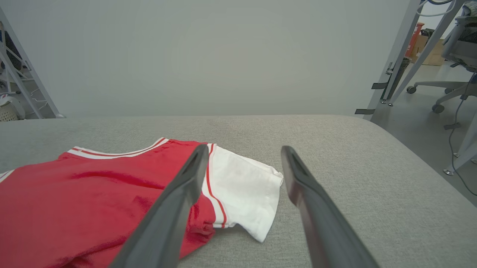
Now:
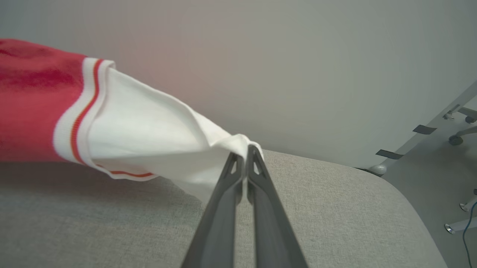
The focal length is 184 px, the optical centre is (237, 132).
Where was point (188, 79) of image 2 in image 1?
[218, 85]
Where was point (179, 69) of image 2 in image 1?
[212, 80]
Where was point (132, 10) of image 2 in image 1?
[182, 51]
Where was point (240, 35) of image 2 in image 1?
[245, 50]
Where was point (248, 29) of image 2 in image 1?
[250, 46]
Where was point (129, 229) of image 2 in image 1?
[222, 134]
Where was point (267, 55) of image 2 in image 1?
[263, 58]
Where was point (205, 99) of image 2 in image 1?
[230, 96]
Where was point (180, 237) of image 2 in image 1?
[246, 134]
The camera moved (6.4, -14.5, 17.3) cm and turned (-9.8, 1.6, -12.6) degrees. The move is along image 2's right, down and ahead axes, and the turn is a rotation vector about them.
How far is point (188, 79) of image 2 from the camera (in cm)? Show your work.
In image 1: (218, 85)
Lens distortion: small
Without the rotation = (218, 85) rotated by (9.8, -1.6, 12.6) degrees = (226, 46)
Parallax in x = 226 - 188 = 38 px
Pixels from centre = 226 - 237 = -11 px
Depth = (focal length × move right - pixels from centre × move ahead) / parallax = (184 × 6.4 - (-11) × 17.3) / 38 = (1177.6 - (-190.3)) / 38 = 1367.9 / 38 = 36.0 cm
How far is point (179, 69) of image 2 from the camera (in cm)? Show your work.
In image 1: (212, 80)
Lens distortion: small
Without the rotation = (212, 80) rotated by (9.8, -1.6, 12.6) degrees = (221, 39)
Parallax in x = 221 - 179 = 42 px
Pixels from centre = 221 - 237 = -16 px
Depth = (focal length × move right - pixels from centre × move ahead) / parallax = (184 × 6.4 - (-16) × 17.3) / 42 = (1177.6 - (-276.8)) / 42 = 1454.4 / 42 = 34.6 cm
